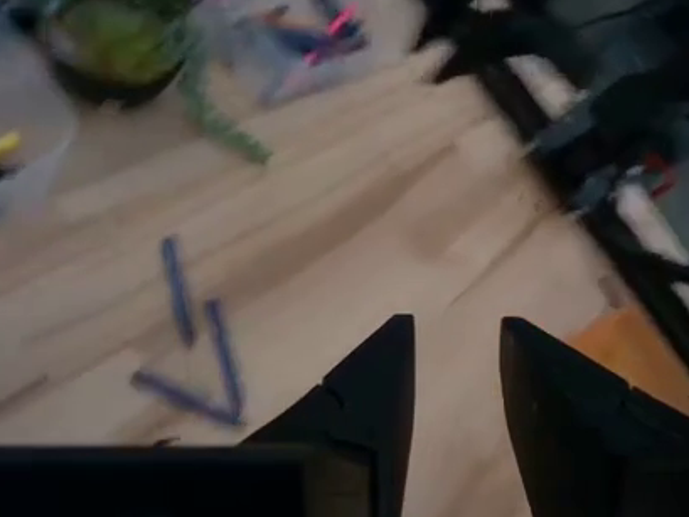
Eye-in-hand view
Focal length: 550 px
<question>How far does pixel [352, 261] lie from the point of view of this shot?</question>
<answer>About 515 mm from the camera.</answer>
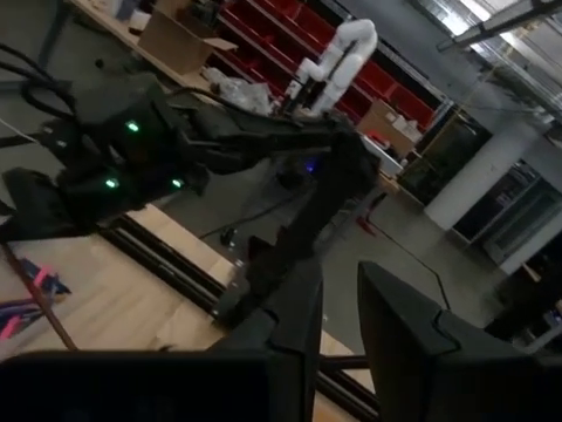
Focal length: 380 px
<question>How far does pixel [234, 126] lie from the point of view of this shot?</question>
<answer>About 423 mm from the camera.</answer>
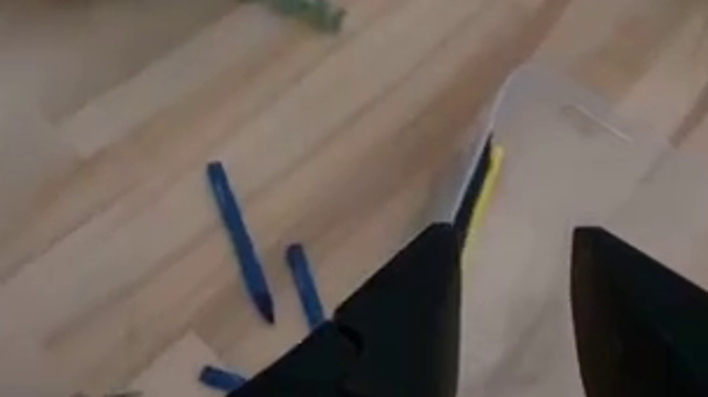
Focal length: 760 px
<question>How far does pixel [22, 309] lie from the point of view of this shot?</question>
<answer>About 364 mm from the camera.</answer>
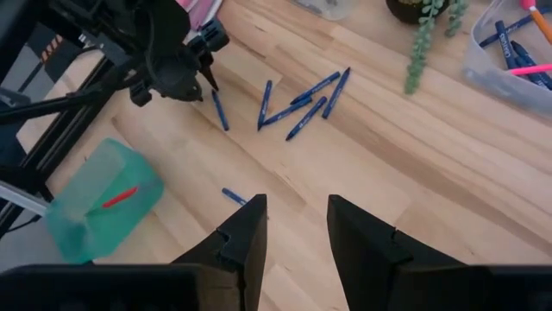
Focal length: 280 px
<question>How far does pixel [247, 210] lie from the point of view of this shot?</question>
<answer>About 89 mm from the camera.</answer>
